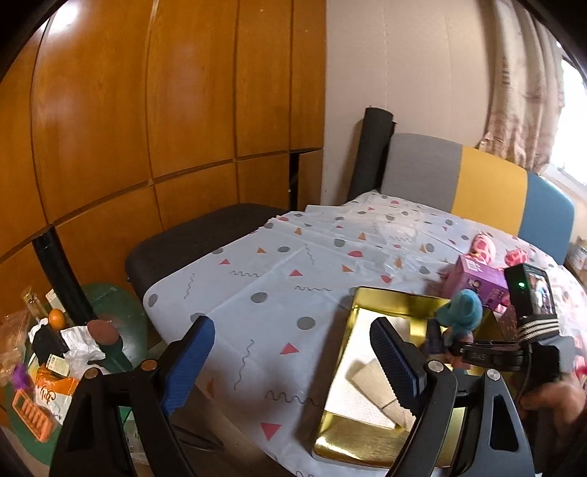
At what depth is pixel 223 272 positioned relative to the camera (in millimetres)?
485

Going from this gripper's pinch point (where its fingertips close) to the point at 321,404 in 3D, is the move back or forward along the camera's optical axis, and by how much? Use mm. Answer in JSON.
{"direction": "forward", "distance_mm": 109}

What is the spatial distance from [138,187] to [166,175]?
0.359ft

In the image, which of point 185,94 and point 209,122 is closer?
point 185,94

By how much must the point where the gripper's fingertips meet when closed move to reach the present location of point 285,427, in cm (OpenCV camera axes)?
(-0.7, 17.0, 8.3)

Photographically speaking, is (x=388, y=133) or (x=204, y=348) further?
(x=388, y=133)

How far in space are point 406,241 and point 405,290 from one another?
22.7 cm

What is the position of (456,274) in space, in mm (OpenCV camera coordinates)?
(306, 33, 335)

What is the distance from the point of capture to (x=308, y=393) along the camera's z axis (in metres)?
0.25

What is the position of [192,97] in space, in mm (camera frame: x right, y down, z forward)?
(-358, -571, 603)

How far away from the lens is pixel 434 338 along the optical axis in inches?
10.34

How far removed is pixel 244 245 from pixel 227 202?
1.440 feet

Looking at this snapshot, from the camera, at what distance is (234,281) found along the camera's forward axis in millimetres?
457

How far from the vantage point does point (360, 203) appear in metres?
0.88

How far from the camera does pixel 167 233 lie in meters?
0.66

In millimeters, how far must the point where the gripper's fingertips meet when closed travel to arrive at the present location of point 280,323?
247

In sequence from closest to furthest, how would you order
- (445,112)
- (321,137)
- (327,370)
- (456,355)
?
(456,355) < (327,370) < (445,112) < (321,137)

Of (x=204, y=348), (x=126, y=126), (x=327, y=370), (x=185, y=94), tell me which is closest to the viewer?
(x=204, y=348)

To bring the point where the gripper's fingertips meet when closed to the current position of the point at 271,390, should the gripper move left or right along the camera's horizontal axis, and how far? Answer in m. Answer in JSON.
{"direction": "left", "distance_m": 0.026}

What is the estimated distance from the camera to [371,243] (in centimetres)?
57.9

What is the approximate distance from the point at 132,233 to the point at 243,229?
15.38 inches

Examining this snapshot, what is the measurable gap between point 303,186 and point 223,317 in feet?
3.75

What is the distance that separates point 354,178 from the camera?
120.0cm

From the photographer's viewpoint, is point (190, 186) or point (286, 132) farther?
point (286, 132)

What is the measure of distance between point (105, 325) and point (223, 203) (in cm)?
72.4

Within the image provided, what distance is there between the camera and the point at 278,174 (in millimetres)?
1156

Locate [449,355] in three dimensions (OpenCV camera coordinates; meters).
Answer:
(0.213, 0.134, 0.227)
